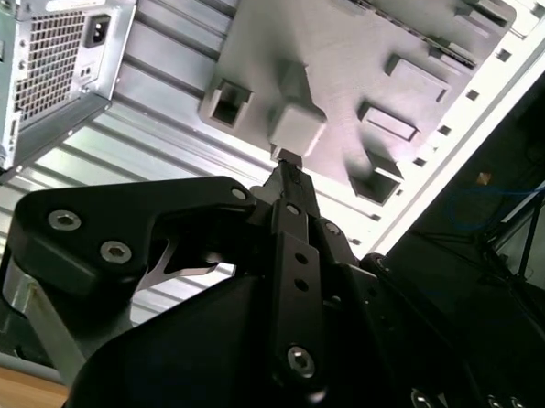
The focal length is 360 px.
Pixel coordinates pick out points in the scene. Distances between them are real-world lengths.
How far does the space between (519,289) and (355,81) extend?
1.091 meters

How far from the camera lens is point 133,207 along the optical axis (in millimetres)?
89

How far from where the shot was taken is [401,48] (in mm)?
321

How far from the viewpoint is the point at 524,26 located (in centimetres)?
31.6

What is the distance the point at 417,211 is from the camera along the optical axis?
41.8cm

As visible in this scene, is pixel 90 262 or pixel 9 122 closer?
pixel 90 262

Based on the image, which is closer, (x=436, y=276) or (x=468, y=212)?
(x=468, y=212)

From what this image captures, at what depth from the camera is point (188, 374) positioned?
0.061 metres

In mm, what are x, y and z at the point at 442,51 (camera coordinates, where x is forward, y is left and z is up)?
(304, -142, 127)

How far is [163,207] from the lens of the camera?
95 millimetres

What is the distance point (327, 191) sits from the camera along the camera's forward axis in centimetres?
40.4

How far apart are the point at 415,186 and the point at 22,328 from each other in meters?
0.386

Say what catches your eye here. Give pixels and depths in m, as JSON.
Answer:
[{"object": "tall grey post", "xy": [296, 126], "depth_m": 0.217}]

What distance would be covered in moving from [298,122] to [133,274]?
162mm

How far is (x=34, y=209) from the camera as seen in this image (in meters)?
0.074

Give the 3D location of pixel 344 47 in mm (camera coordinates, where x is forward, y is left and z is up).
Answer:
(321, -64, 138)

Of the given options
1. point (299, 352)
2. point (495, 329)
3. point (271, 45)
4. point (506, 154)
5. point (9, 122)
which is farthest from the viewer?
point (495, 329)
